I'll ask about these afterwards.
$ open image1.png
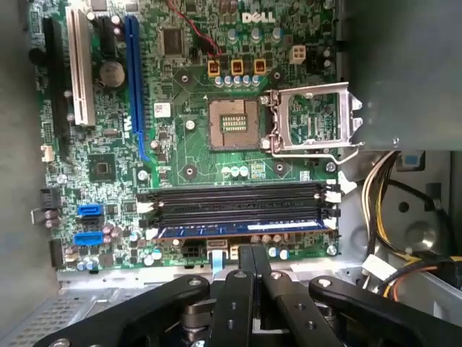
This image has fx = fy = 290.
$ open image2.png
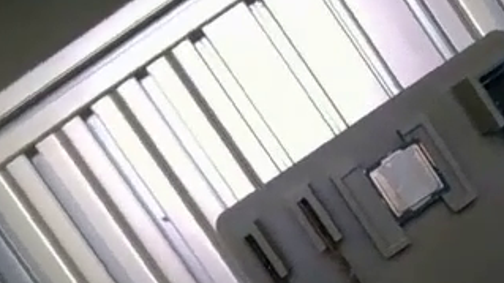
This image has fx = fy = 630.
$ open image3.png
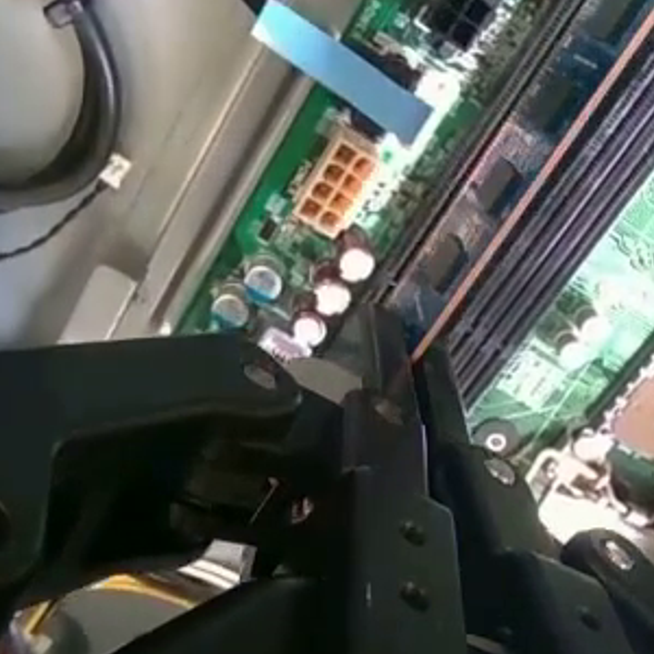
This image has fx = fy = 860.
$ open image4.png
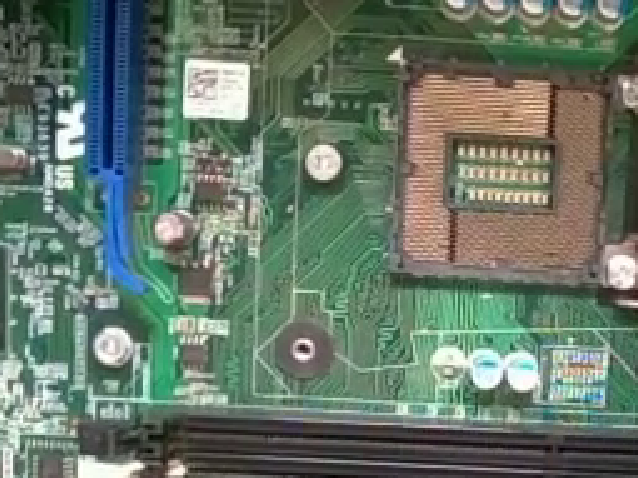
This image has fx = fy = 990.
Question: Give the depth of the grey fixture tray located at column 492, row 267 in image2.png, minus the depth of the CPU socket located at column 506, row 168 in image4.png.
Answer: 17.1 cm.

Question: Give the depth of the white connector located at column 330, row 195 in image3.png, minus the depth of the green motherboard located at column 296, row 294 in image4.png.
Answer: -3.1 cm.

